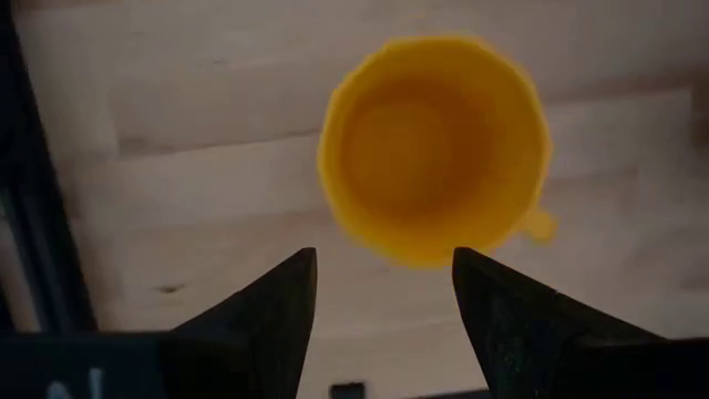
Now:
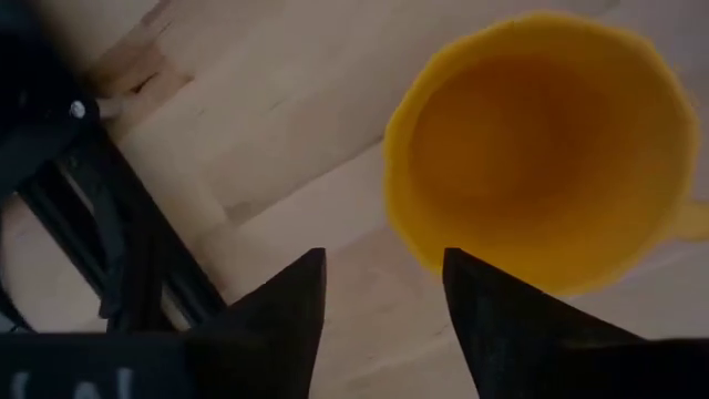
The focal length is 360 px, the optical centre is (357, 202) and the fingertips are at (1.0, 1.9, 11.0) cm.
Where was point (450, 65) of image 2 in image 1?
[381, 69]
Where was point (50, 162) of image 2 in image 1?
out of view
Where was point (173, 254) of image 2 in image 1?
[32, 160]
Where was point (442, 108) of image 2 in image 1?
[369, 113]
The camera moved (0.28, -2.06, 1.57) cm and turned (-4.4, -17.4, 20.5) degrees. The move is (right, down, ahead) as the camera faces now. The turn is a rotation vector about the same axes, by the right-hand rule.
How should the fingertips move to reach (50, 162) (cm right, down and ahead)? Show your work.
Same point in image 1: out of view, so can't triangulate
Depth by eye ≈ 22.0 cm
Right of the camera ≈ -19.0 cm
Down from the camera ≈ -2.5 cm
Offset = (right, down, depth) - fingertips = (-19.0, -2.5, 22.0) - (1.0, 1.9, 11.0) = (-20.0, -4.4, 11.0) cm
Would the fingertips close on that exact spot? no
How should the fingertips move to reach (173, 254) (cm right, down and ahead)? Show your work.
Same point in image 1: (32, 160)
Lens distortion: small
Without the rotation = (32, 160) rotated by (4.4, 17.4, -20.5) degrees = (190, 221)
Disparity in y = 221 - 254 = -33 px
Pixels from centre = 221 - 202 = 19 px
Depth = (focal length * move down - pixels from centre * move ahead) / disparity = (360 * (-2.06) - 19 * 1.57) / (-33) = (-741.6 - 29.83) / (-33) = -771.43 / (-33) = 23.4 cm
Right of the camera = (x - centre x) * depth / focal length = (173 - 357) * 23.4 / 360 = -12.0 cm
Down from the camera = (y - centre y) * depth / focal length = (254 - 202) * 23.4 / 360 = 3.4 cm
Offset = (right, down, depth) - fingertips = (-12.0, 3.4, 23.4) - (1.0, 1.9, 11.0) = (-13.0, 1.5, 12.4) cm
Would the fingertips close on that exact spot? no
